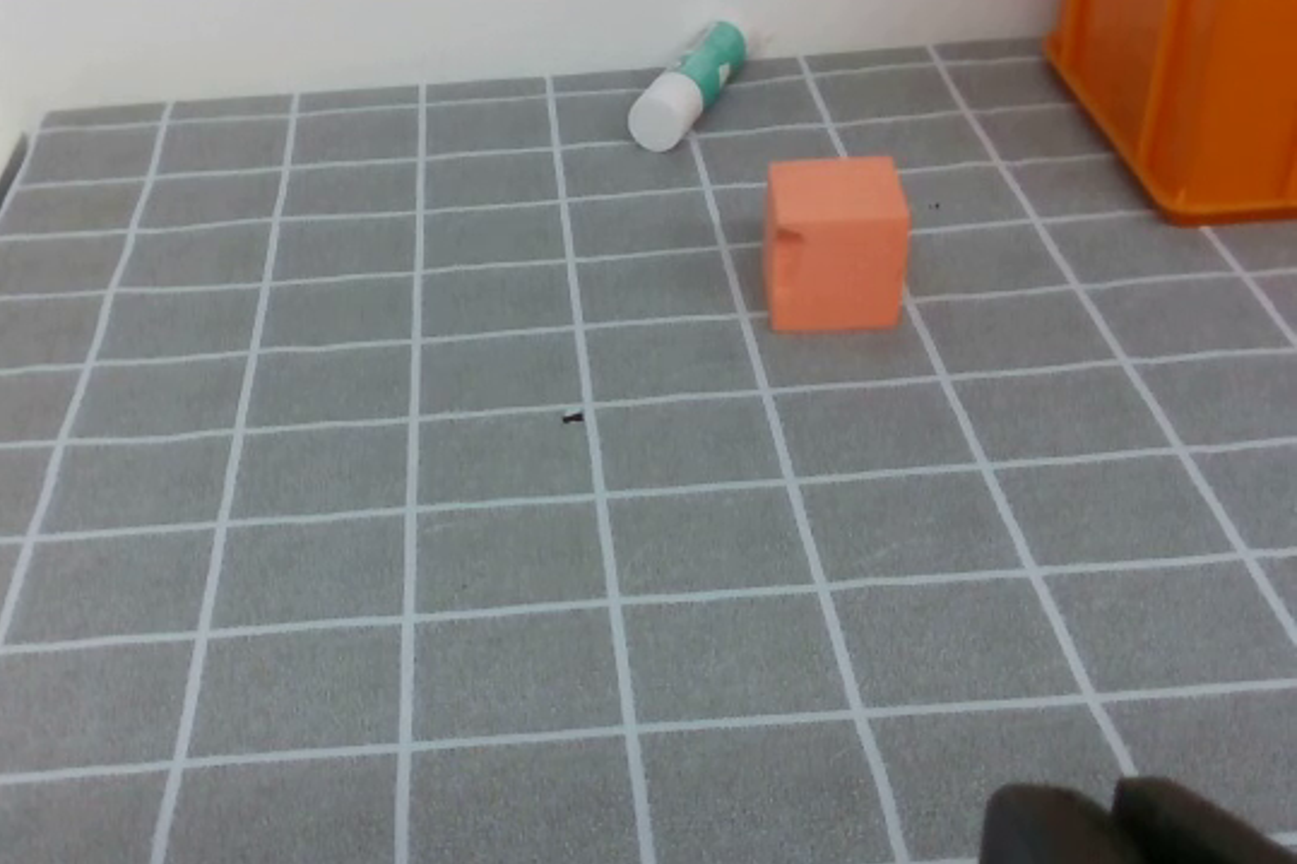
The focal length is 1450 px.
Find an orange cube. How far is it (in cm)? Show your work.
Pixel: (833, 249)
Edge pixels: (836, 160), (836, 328)
Apparent size = 328 - 160 = 168 px
Physical size: about 5.0 cm
Depth = focal length * physical size / apparent size = 1450 * 5.0 / 168 = 43.2 cm
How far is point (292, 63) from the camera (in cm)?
59.2
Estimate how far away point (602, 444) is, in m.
0.399
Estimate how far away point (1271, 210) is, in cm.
45.8
